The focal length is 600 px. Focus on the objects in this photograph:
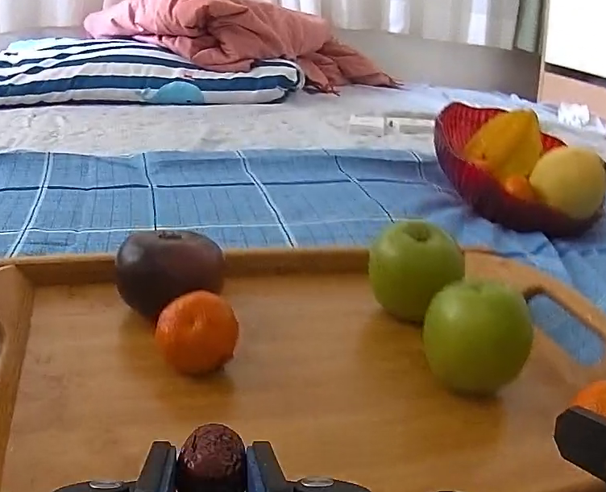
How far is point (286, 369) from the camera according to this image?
0.306m

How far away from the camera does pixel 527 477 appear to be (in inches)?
9.68

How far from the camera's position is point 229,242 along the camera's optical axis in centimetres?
47.6

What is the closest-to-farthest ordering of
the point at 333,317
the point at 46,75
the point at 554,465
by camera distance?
the point at 554,465 → the point at 333,317 → the point at 46,75

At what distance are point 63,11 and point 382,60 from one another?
0.954 metres

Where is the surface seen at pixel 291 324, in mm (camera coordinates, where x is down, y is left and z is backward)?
(46, 7, -349)

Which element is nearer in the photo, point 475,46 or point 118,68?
point 118,68

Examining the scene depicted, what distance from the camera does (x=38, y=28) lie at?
148.7cm

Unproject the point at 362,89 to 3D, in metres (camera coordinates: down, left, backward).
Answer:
(-0.401, -0.158, -1.509)

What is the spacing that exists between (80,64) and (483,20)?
1328mm

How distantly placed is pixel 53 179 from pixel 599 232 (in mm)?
584

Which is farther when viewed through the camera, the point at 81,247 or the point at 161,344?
the point at 81,247

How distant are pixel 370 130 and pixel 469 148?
351 millimetres

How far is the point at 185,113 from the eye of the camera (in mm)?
1033

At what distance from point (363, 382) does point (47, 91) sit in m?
1.000

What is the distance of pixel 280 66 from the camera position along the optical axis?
3.922 feet

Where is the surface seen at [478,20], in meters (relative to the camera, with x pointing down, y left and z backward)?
(-0.748, -0.593, -1.840)

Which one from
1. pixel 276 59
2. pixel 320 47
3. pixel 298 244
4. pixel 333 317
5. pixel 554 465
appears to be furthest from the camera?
pixel 320 47

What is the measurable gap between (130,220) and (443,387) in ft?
1.023

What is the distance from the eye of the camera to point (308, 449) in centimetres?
25.2

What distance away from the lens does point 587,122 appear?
1397 mm

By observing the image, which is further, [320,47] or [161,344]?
[320,47]

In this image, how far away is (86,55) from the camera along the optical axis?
3.728 ft
